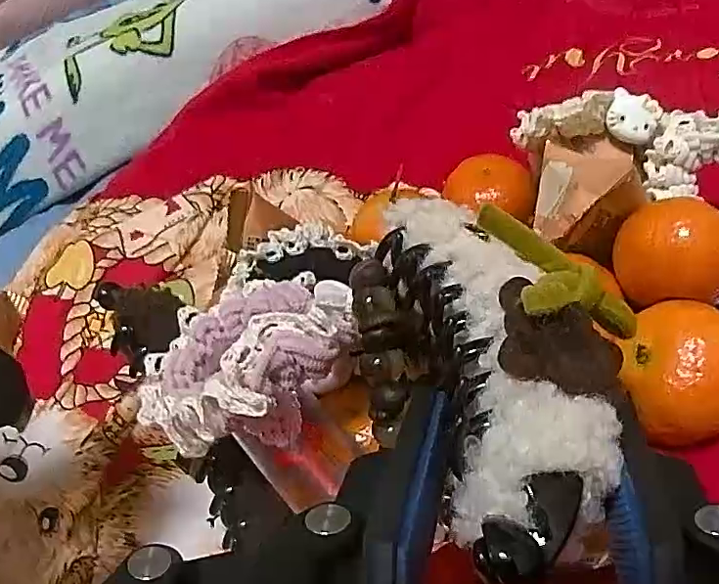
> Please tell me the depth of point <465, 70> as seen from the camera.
37.5 cm
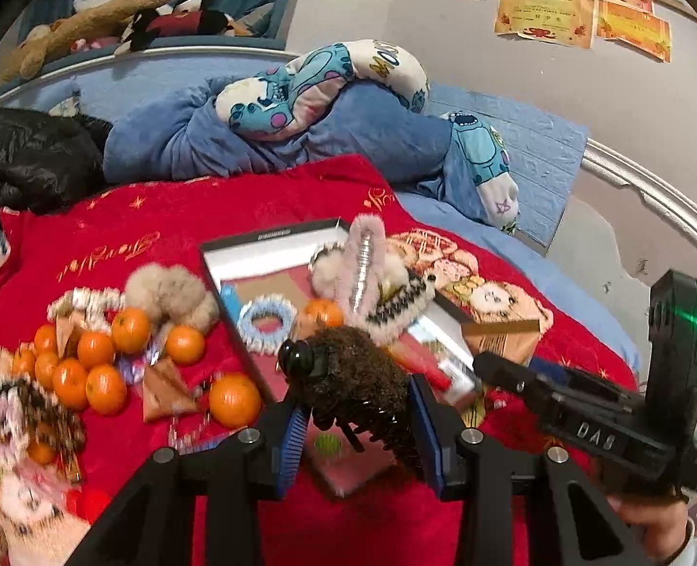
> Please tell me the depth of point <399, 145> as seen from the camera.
64.5 cm
